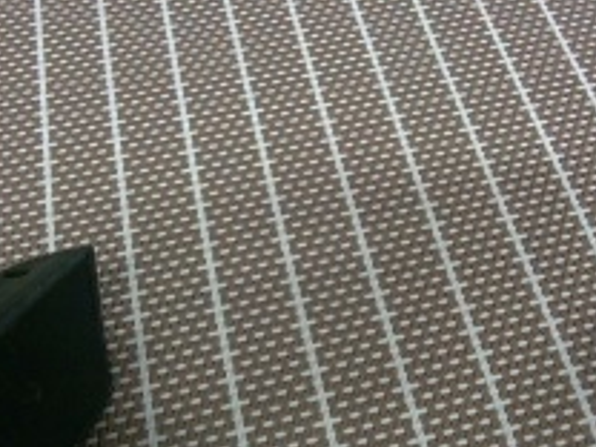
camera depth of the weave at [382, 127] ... 11.6 cm
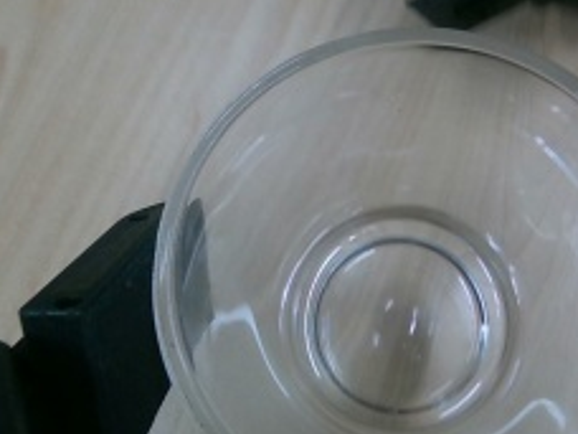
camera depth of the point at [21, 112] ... 23.5 cm
